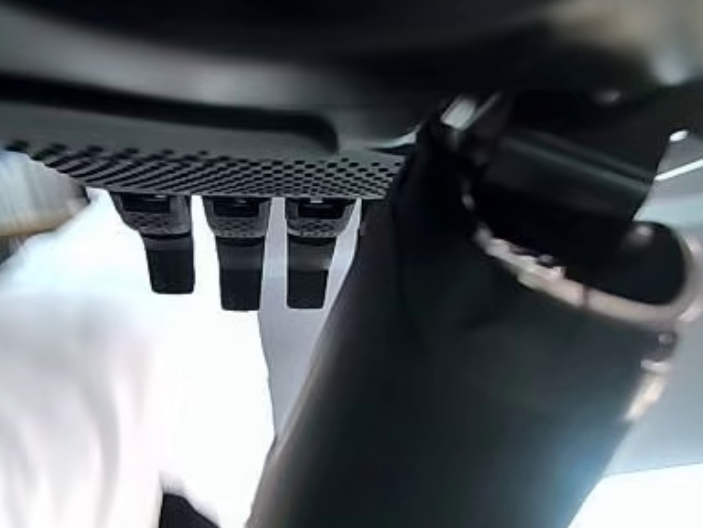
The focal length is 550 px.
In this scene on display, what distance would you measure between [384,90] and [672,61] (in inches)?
1.16

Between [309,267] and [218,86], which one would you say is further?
[309,267]

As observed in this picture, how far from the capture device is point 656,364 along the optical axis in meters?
0.073

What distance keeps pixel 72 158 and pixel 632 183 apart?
3.28 inches

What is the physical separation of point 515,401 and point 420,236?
0.026 meters

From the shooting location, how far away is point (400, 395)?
7.8 cm

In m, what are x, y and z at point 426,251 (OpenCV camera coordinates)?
(0.010, -0.002, 0.080)

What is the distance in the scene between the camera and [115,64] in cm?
6.0

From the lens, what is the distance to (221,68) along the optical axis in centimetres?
6.2

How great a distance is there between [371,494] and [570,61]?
6.1 cm

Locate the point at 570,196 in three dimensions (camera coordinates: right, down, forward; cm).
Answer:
(2.9, -0.9, 7.9)

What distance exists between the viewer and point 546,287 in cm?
7.6

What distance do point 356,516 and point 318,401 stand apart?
0.69 inches

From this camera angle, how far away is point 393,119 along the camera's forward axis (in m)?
0.075

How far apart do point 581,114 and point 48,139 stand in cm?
7.0

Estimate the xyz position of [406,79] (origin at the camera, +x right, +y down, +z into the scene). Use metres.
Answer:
(0.006, -0.021, 0.067)

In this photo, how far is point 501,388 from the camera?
7.5cm

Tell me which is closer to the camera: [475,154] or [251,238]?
[475,154]

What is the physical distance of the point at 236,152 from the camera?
0.254 feet

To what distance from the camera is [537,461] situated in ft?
0.242
